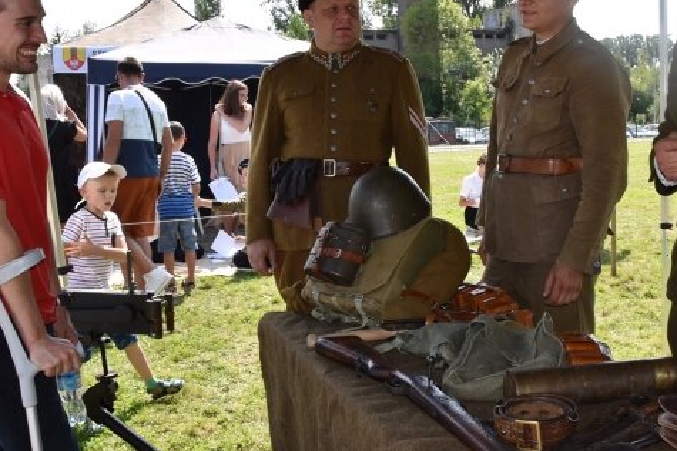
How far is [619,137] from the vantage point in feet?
9.49

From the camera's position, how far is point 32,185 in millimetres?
2540

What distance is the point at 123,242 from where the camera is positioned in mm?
5172

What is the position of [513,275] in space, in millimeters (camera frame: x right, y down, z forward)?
(754, 214, 3272)

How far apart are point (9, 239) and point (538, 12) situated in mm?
2102

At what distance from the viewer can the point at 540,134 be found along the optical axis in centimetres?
309

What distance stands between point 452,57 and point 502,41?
46.5 ft

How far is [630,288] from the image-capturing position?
730 cm

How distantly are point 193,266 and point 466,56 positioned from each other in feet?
172

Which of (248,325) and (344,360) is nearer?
(344,360)

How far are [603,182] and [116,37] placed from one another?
1156 centimetres

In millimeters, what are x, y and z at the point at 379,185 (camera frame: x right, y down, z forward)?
(151, -144, 2780)

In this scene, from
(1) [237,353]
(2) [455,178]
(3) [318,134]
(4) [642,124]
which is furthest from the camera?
(4) [642,124]

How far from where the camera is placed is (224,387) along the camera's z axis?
5.31 metres

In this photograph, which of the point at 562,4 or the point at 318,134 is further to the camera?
the point at 318,134

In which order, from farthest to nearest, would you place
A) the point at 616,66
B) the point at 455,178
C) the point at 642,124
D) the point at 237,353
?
1. the point at 642,124
2. the point at 455,178
3. the point at 237,353
4. the point at 616,66

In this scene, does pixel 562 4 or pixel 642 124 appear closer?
pixel 562 4

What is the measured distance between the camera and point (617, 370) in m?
1.91

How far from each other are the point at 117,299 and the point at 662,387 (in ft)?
6.63

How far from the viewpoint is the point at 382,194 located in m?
2.76

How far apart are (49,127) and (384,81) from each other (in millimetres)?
4643

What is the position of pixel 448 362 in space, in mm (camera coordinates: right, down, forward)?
(322, 400, 2247)

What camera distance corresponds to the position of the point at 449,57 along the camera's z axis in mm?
57080
